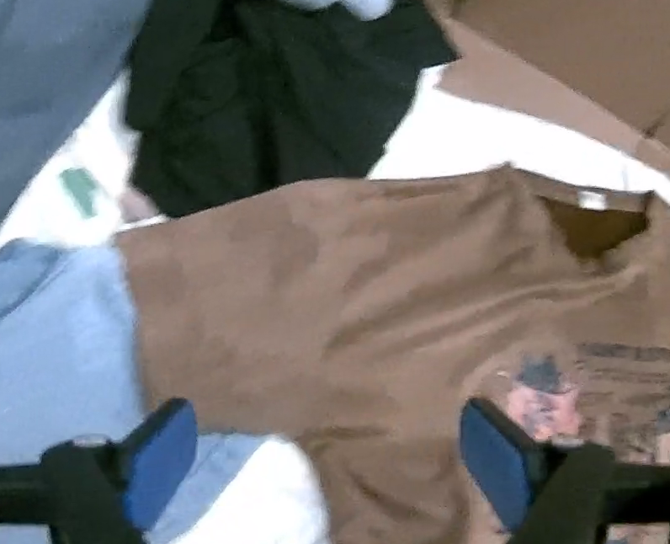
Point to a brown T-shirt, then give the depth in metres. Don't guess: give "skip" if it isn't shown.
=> [401, 295], 0.521 m
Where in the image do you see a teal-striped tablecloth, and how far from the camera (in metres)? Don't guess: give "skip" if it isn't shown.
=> skip
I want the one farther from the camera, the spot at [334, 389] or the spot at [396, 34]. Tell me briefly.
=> It's the spot at [396, 34].
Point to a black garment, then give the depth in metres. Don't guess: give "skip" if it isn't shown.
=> [266, 93], 0.507 m
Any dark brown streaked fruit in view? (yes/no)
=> No.
